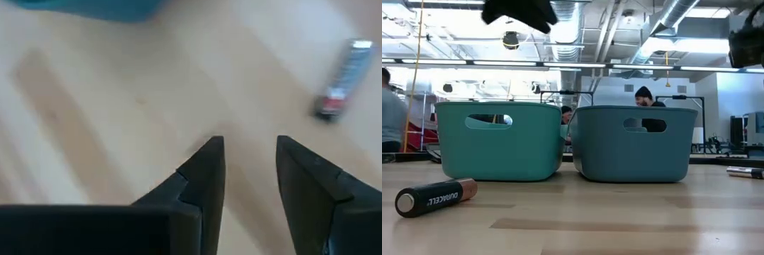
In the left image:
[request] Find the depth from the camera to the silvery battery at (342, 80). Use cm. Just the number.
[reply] 16.3
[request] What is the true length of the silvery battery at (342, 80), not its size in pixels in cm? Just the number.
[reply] 5.2
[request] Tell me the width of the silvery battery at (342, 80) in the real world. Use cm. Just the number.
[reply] 1.5
